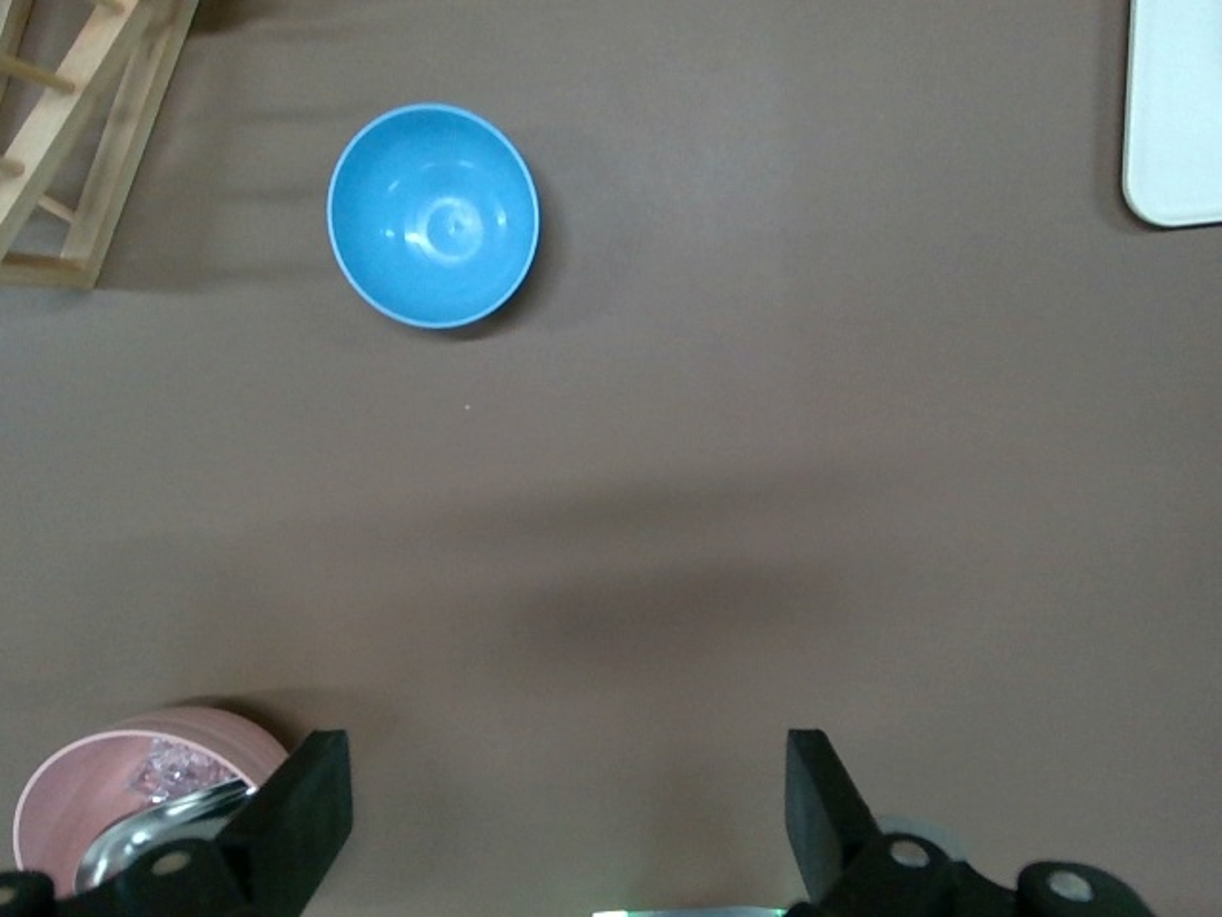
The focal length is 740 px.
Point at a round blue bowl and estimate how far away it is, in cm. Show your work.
Position in the image: (430, 201)
Edges: (355, 137), (510, 292)
Size in pixels = √((510 - 355)² + (292 - 137)²) = 219 px
Physical size ≈ 13.3 cm
Depth = focal length · physical size / size in pixels = 740 · 13.3 / 219 = 44.9 cm
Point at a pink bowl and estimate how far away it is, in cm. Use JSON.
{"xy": [73, 797], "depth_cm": 55.5}
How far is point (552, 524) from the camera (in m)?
0.553
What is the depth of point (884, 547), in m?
0.546
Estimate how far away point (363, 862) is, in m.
0.621
